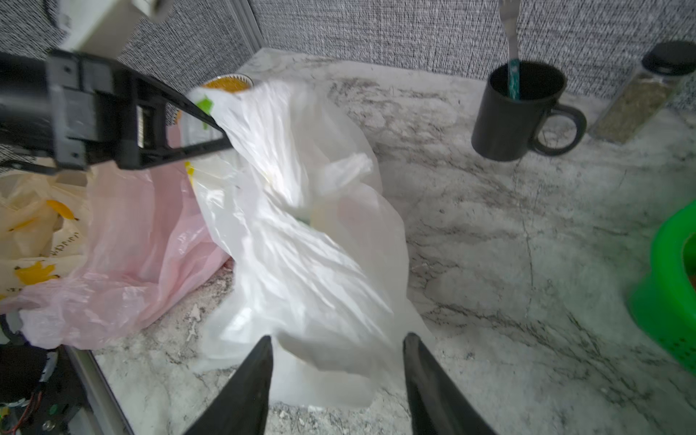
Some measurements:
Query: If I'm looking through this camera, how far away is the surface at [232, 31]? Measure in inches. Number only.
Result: 29.0
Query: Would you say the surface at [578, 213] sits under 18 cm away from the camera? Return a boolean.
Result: False
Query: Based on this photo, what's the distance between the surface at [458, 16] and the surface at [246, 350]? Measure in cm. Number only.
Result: 57.1
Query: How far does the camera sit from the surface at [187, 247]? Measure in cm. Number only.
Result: 33.4
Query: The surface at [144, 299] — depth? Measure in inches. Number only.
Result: 12.7
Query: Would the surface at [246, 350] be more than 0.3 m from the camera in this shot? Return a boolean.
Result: False
